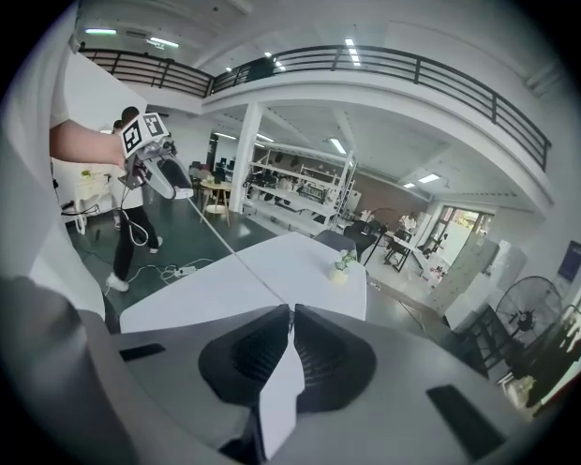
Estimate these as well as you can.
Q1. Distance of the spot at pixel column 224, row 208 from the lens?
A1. ~2.545 m

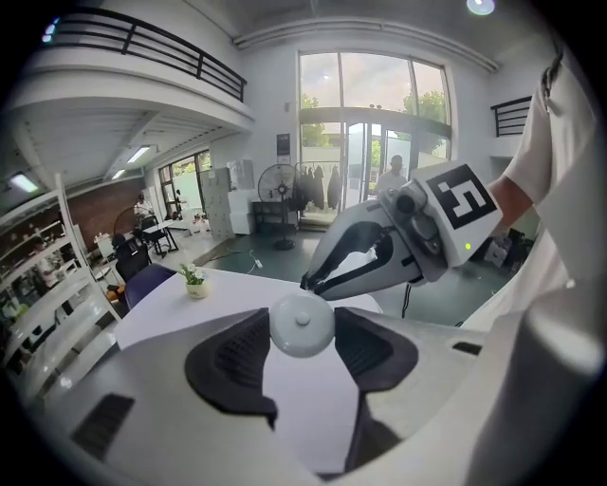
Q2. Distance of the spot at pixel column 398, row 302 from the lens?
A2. ~1.517 m

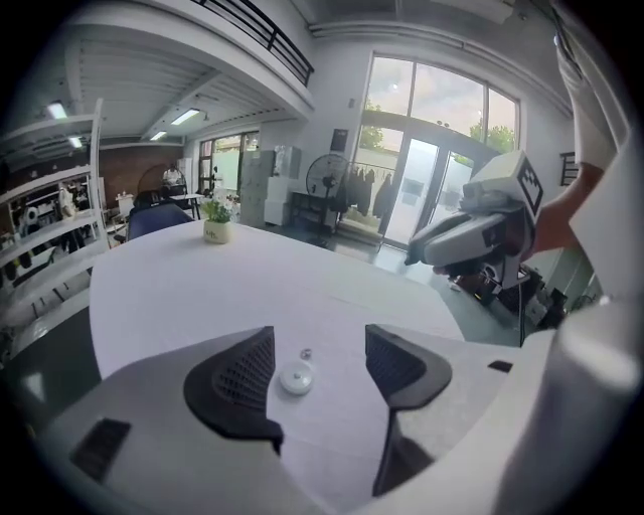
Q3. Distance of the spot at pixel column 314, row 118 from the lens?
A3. ~2.767 m

